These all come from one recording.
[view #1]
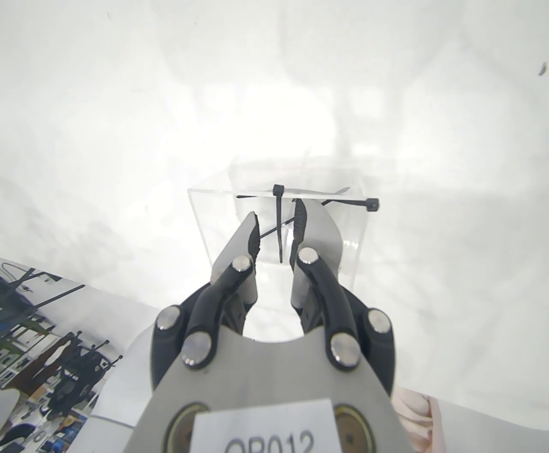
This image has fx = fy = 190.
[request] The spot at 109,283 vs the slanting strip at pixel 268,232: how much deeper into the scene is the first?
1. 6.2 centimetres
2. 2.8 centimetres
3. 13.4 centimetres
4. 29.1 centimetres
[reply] 3
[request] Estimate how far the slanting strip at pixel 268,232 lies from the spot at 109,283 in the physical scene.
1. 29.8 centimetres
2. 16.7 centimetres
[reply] 1
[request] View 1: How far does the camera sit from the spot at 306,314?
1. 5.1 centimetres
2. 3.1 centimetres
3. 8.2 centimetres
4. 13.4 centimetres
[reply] 3
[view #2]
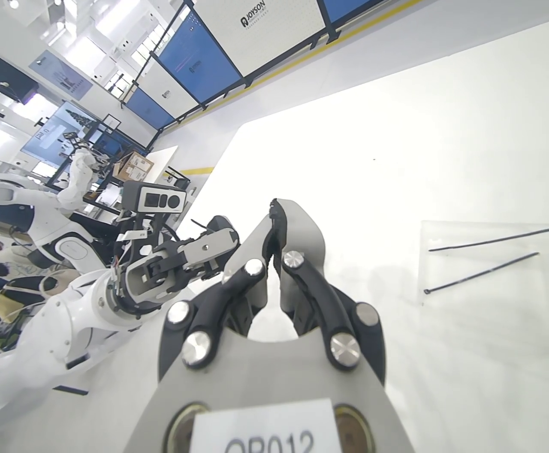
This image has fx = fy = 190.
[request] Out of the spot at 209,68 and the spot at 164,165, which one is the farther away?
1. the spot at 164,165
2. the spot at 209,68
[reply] 2
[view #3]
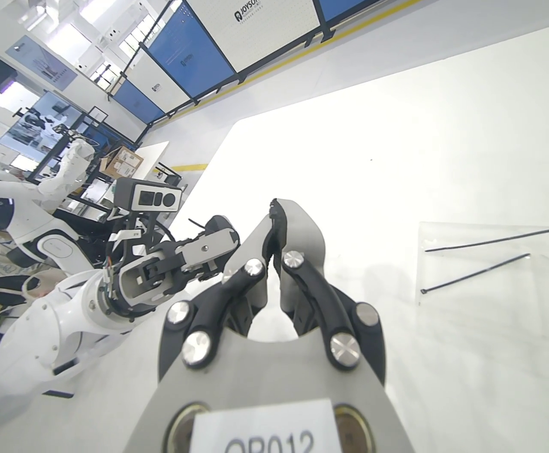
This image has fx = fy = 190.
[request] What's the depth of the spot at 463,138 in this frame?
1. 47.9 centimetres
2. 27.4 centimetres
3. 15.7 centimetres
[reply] 2
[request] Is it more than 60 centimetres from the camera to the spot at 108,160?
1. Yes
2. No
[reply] 1
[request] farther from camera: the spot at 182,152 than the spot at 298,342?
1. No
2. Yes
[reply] 2
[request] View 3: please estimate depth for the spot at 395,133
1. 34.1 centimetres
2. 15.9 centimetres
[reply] 1
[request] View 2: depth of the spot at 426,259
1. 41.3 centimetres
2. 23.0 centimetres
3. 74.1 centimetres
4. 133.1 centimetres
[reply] 2
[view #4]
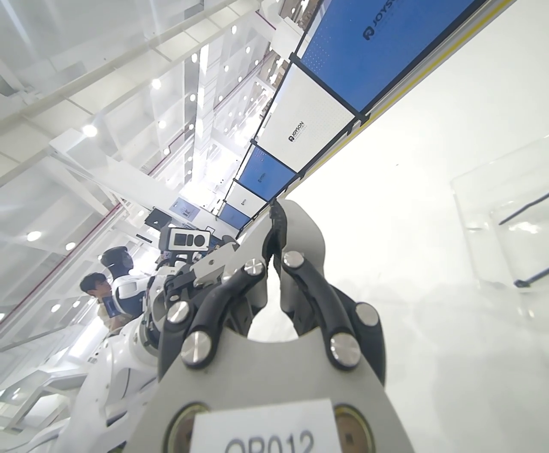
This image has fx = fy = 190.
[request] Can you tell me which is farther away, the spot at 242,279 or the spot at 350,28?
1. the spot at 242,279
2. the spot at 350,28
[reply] 2
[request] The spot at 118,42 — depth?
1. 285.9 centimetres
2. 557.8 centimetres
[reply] 1
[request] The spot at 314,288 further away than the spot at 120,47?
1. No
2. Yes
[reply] 1
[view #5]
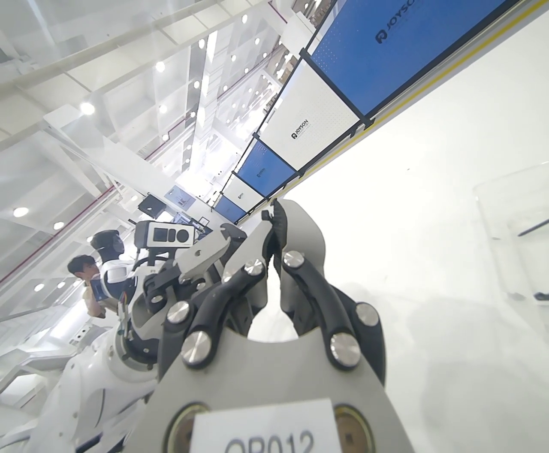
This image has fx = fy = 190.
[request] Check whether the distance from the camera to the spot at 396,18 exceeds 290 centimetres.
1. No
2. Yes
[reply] 1
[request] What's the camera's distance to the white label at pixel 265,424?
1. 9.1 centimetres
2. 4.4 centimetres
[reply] 2
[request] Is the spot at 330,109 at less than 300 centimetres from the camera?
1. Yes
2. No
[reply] 1
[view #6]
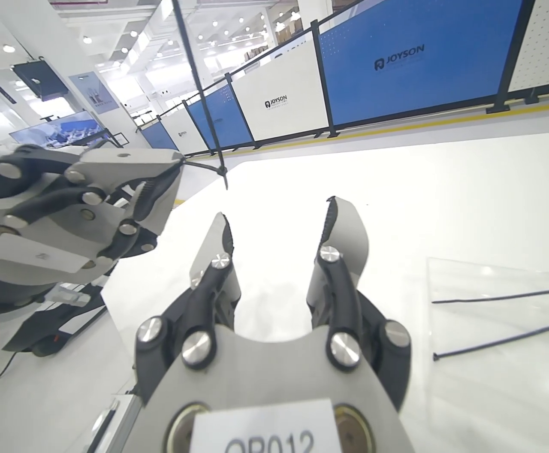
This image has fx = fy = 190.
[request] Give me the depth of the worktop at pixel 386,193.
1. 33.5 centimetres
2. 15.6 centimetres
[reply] 1
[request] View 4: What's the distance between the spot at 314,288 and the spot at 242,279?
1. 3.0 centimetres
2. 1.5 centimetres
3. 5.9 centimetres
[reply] 1
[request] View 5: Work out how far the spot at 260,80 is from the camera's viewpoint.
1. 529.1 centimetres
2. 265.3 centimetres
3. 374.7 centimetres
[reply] 1
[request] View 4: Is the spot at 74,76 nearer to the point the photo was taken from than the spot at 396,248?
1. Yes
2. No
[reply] 2
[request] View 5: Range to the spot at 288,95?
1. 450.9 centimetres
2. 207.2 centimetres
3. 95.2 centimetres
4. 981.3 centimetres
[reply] 2
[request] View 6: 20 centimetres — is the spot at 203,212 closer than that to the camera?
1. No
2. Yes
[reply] 1
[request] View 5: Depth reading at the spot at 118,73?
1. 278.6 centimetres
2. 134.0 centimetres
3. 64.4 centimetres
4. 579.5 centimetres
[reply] 1
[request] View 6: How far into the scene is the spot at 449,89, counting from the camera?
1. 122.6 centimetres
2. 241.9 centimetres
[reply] 1
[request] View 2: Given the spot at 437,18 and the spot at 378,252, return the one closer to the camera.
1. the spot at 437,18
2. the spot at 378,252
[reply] 2
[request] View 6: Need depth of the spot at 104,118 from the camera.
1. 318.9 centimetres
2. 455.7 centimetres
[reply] 1
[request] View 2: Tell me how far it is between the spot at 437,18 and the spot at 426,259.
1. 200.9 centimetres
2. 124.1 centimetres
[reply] 1
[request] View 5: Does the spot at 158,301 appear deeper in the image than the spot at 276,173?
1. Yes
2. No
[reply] 2
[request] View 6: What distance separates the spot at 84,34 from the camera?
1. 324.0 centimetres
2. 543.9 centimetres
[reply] 1
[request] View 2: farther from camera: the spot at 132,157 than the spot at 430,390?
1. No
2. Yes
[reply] 2
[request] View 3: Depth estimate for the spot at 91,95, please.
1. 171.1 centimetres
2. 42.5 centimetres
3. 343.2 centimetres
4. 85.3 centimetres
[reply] 3
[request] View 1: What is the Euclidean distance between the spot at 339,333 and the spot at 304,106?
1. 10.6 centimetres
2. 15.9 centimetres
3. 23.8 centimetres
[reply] 1
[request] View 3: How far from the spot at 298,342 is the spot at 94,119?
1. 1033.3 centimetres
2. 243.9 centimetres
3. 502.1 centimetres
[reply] 3
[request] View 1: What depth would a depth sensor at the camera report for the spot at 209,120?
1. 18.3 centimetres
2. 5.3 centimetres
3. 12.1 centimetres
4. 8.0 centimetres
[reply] 3
